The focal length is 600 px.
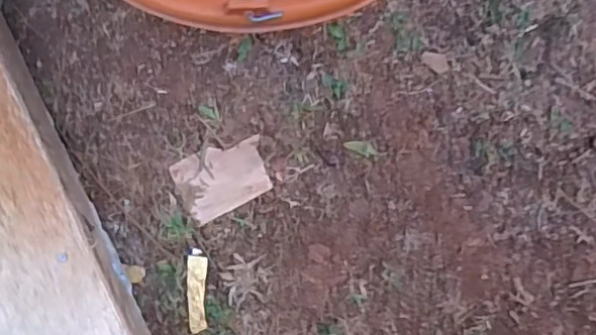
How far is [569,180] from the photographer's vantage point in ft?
1.530

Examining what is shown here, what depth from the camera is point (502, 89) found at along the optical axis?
0.469m

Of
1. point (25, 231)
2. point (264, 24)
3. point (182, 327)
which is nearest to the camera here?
point (264, 24)

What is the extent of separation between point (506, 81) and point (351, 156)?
4.93 inches

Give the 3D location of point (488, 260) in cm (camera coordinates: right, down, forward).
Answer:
(13.6, 7.0, 45.4)

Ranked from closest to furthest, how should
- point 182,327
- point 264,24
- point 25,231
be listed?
point 264,24, point 25,231, point 182,327

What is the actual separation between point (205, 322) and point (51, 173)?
0.526ft

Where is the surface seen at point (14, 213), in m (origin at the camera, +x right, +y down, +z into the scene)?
(-0.191, 0.031, 0.378)

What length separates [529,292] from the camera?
1.490 feet

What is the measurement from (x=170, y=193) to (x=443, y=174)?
205mm

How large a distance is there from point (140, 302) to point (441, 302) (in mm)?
227

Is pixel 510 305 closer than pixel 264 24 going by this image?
No

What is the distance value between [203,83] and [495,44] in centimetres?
21.8

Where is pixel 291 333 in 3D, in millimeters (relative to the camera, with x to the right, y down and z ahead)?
(-6, 127, 447)

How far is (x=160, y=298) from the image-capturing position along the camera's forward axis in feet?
1.457

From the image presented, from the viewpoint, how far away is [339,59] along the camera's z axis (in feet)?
1.521

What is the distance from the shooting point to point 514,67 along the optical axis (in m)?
0.470

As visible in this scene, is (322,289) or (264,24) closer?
(264,24)

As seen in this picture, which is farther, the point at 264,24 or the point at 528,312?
the point at 528,312

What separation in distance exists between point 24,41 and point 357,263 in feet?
1.020

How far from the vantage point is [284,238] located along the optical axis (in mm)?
452

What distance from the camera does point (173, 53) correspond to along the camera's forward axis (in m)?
0.464

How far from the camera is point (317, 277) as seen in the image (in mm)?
451
